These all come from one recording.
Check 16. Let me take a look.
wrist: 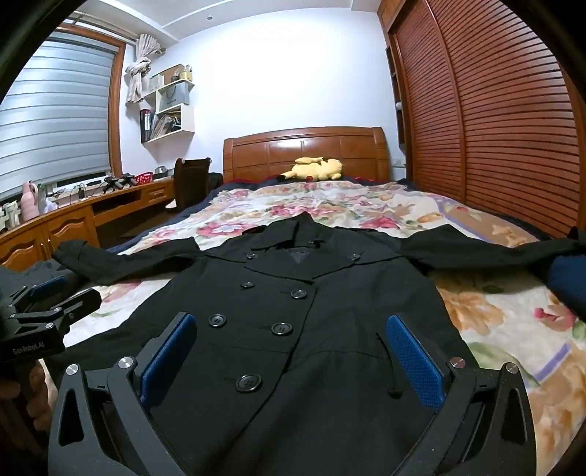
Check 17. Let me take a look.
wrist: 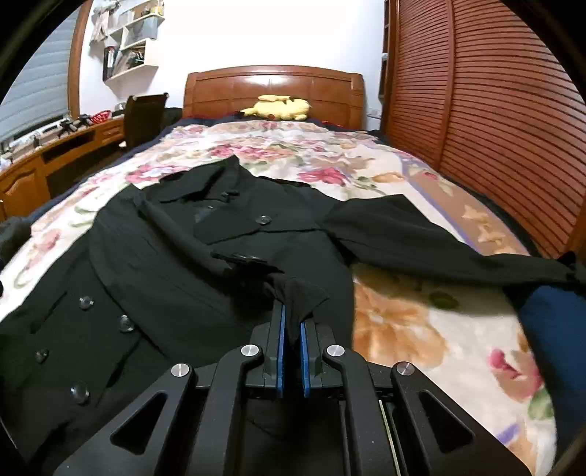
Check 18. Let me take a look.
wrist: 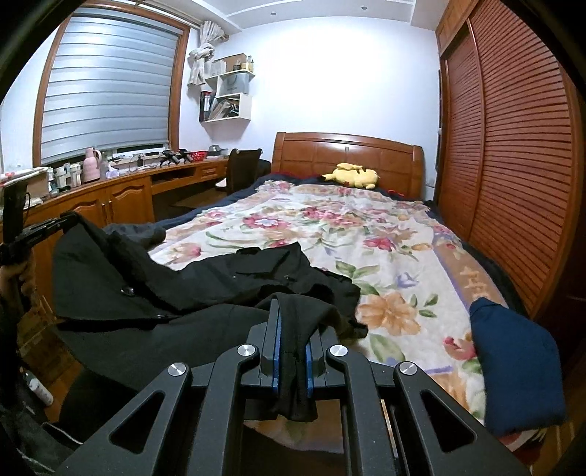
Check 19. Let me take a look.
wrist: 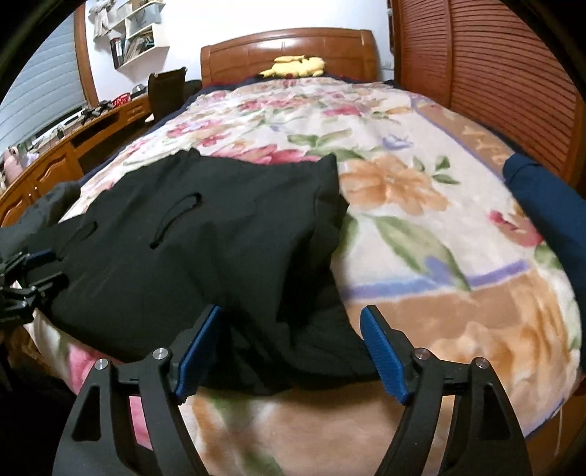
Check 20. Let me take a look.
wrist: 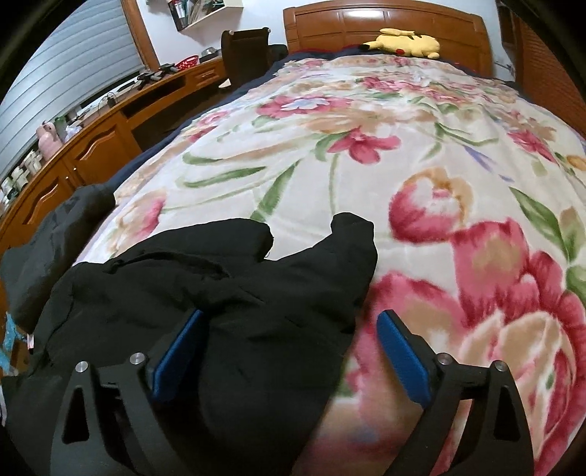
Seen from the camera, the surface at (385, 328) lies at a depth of 10 cm.
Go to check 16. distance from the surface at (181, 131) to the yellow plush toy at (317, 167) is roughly 134 cm
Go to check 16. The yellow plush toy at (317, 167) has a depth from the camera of 180 cm.
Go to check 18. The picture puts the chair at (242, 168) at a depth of 182 cm.
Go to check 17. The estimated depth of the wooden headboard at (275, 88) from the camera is 151 cm.
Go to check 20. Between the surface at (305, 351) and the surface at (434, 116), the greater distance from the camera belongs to the surface at (434, 116).
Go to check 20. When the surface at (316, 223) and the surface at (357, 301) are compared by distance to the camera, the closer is the surface at (357, 301).
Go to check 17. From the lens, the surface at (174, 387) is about 6 cm away.
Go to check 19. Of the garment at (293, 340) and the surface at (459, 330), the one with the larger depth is the surface at (459, 330).
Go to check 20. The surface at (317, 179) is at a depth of 23 cm.
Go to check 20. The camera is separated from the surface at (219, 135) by 41 cm.
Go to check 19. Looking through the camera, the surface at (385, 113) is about 56 cm away.
